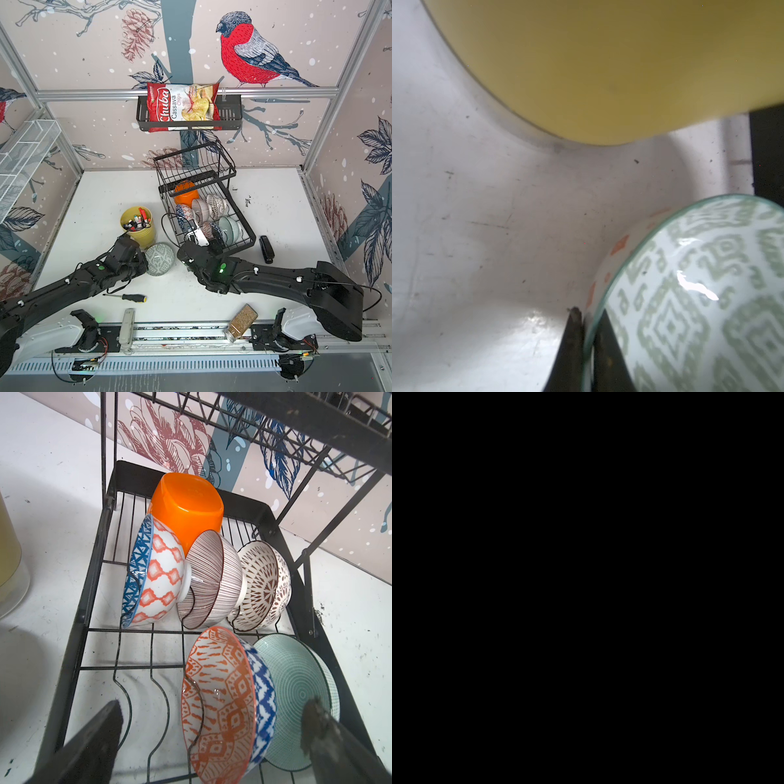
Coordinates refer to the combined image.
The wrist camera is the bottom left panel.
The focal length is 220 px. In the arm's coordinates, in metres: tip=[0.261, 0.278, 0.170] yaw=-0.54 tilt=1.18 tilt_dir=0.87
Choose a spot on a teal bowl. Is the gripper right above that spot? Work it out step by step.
Teal bowl: pixel (298, 683)
Spot straight below the gripper: (152, 747)
Gap right in the picture ≈ 0.121 m
Gap up in the picture ≈ 0.045 m
Picture right, in the arm's axes = (cos(yaw), sin(yaw)) = (cos(-0.54), sin(-0.54)) = (0.858, -0.514)
Picture up, in the arm's axes = (-sin(yaw), cos(yaw)) = (0.514, 0.858)
Move = gap right × picture right + gap up × picture up = 0.121 × (0.858, -0.514) + 0.045 × (0.514, 0.858) = (0.127, -0.024) m
Goal = tip + move = (0.261, 0.278) + (0.127, -0.024) = (0.388, 0.254) m
Length of the move = √(0.127² + (-0.024)²) = 0.129 m
Lined up (within 0.02 m)? 0.129 ≥ 0.02, so no
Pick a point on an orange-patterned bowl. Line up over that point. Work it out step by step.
Orange-patterned bowl: pixel (217, 663)
Spot straight below the gripper: (152, 747)
Gap right in the picture ≈ 0.053 m
Gap up in the picture ≈ 0.070 m
Picture right, in the arm's axes = (cos(yaw), sin(yaw)) = (cos(-0.54), sin(-0.54)) = (0.858, -0.514)
Picture up, in the arm's axes = (-sin(yaw), cos(yaw)) = (0.514, 0.858)
Move = gap right × picture right + gap up × picture up = 0.053 × (0.858, -0.514) + 0.070 × (0.514, 0.858) = (0.081, 0.033) m
Goal = tip + move = (0.261, 0.278) + (0.081, 0.033) = (0.342, 0.311) m
Length of the move = √(0.081² + 0.033²) = 0.087 m
Lined up to begin with (within 0.02 m)? 0.087 ≥ 0.02, so no
